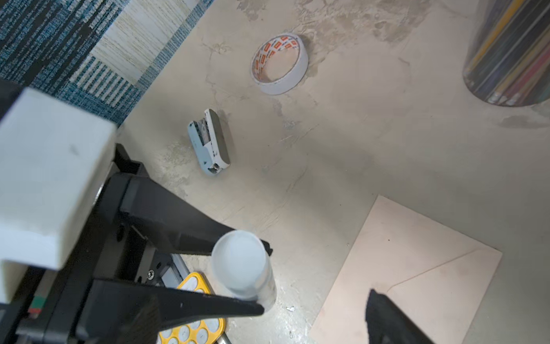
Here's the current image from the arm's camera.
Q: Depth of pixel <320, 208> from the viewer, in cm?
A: 32.7 centimeters
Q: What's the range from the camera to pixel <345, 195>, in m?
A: 0.319 meters
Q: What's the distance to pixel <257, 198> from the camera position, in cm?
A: 36.8 centimeters
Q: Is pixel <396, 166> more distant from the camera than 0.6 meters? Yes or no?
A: no
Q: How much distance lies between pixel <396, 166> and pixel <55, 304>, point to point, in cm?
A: 30.6 centimeters
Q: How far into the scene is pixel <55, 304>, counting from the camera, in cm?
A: 10.8 centimeters
